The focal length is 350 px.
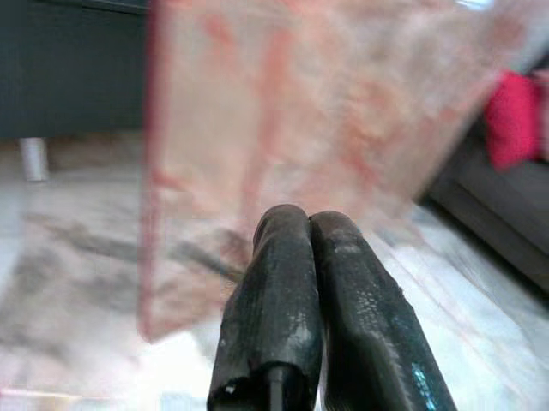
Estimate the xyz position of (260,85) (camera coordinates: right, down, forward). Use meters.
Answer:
(-0.013, -0.109, 0.318)

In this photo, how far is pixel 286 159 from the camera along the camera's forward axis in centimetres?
43.1

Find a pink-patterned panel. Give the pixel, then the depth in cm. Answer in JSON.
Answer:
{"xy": [292, 111], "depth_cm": 37.6}

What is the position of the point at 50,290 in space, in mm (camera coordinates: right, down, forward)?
(-534, 209, 820)

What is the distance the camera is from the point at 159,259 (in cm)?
39.8

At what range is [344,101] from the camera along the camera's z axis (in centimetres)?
43.2

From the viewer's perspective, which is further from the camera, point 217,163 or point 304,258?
point 217,163

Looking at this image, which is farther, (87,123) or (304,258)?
(87,123)

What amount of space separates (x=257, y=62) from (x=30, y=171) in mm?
1003

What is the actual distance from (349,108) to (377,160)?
0.736 ft

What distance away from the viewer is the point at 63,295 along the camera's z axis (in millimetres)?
822

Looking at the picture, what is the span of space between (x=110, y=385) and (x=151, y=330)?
1.095 ft

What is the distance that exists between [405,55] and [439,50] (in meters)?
0.094

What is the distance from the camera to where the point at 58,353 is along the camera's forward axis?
739 millimetres

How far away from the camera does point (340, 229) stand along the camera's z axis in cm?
8.0

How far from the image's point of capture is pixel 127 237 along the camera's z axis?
3.229 feet

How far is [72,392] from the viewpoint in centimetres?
69.2

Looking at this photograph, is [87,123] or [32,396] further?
[87,123]
